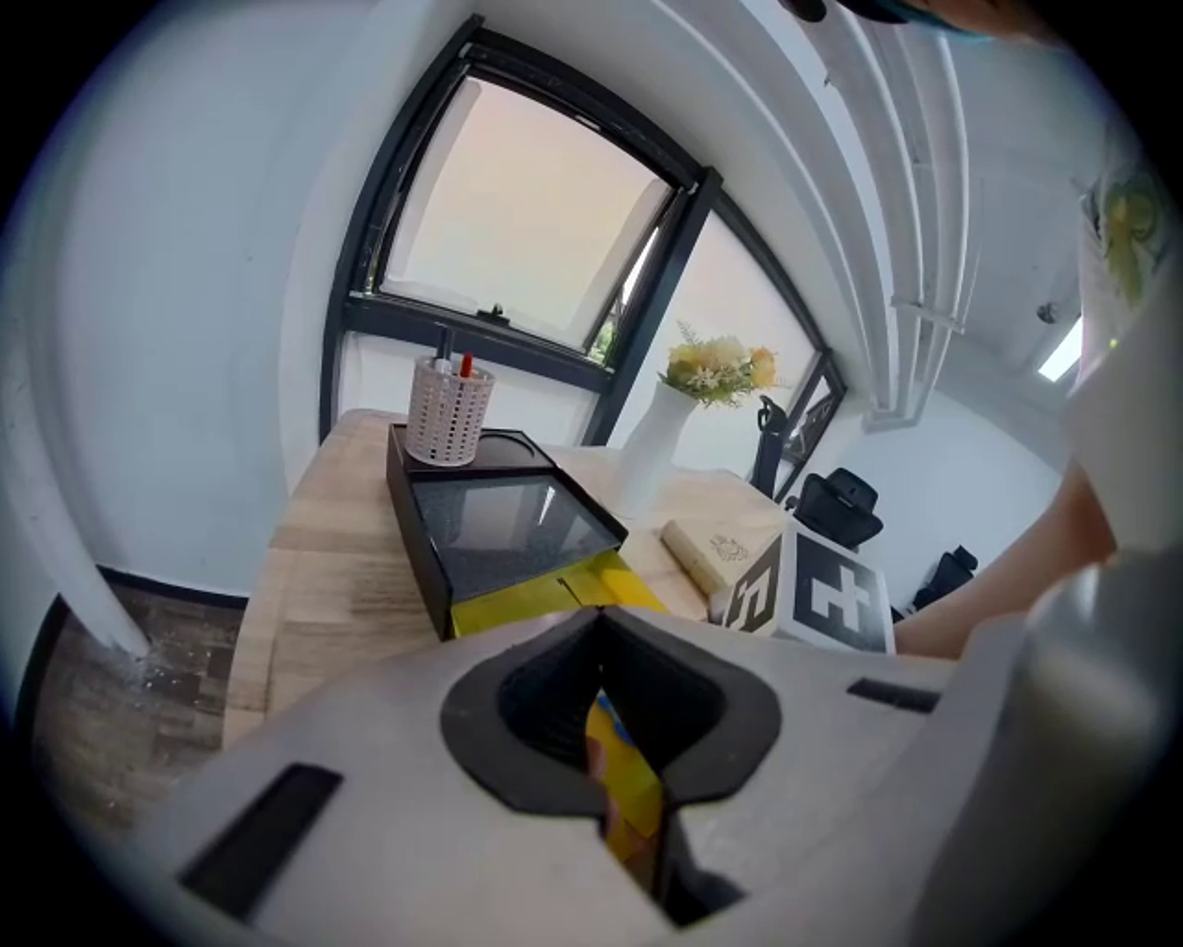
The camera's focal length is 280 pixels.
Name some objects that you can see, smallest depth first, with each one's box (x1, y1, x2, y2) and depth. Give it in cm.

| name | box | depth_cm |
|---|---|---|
| white cube with markings | [710, 522, 895, 653] | 9.5 |
| white pen holder | [405, 357, 495, 466] | 25.1 |
| black tray | [386, 425, 627, 640] | 27.9 |
| yellow flower bouquet | [660, 322, 778, 407] | 34.0 |
| beige box | [662, 518, 782, 596] | 41.4 |
| white vase | [606, 381, 697, 518] | 45.7 |
| black office chair | [750, 396, 787, 498] | 122.3 |
| black office chair | [787, 468, 884, 551] | 130.3 |

